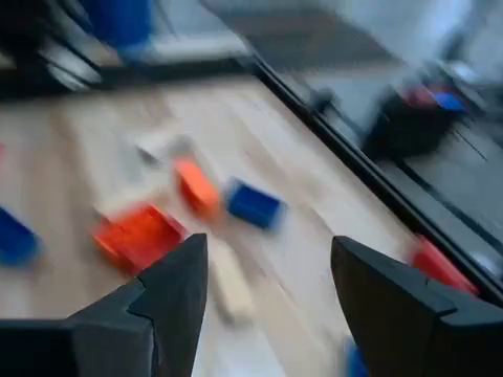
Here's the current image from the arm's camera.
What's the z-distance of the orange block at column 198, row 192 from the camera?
Around 36.2 cm

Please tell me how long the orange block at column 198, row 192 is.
Around 7.4 cm

